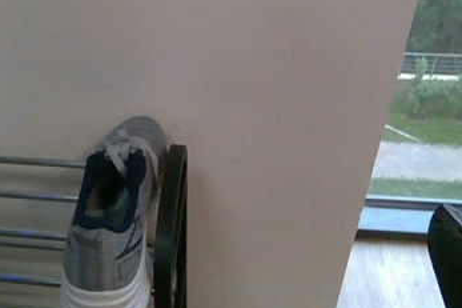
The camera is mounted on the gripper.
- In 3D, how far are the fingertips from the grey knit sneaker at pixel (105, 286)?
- 38.8 centimeters
